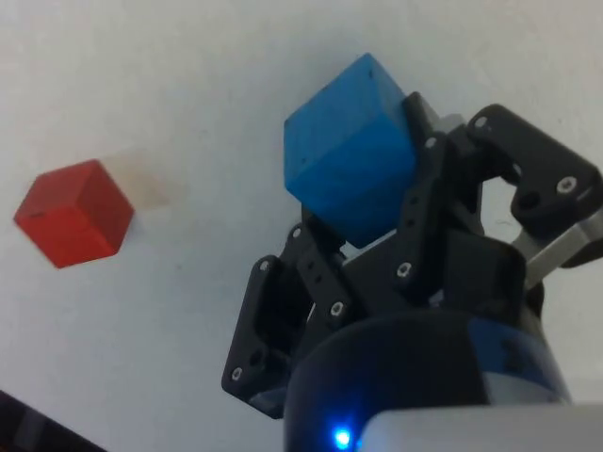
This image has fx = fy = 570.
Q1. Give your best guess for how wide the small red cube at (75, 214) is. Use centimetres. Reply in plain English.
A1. For the small red cube at (75, 214), the width is 6.9 centimetres.

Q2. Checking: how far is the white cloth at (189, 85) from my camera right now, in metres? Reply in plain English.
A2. Measured from the camera, the white cloth at (189, 85) is 0.362 metres away.

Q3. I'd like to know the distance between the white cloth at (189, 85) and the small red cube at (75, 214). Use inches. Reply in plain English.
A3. The actual distance between the white cloth at (189, 85) and the small red cube at (75, 214) is close to 4.4 inches.

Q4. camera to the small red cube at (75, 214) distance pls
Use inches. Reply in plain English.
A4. Measured from the camera, the small red cube at (75, 214) is 14.6 inches away.

